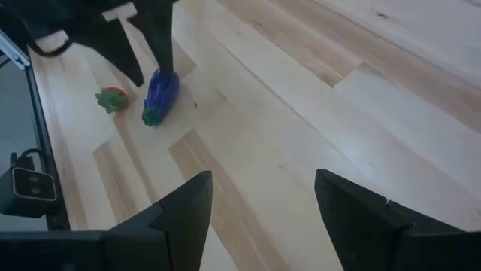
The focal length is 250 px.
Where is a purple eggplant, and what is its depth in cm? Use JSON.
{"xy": [162, 93], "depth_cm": 28.9}
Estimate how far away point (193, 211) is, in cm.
7.7
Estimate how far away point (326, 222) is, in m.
0.095
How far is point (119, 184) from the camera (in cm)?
28.3
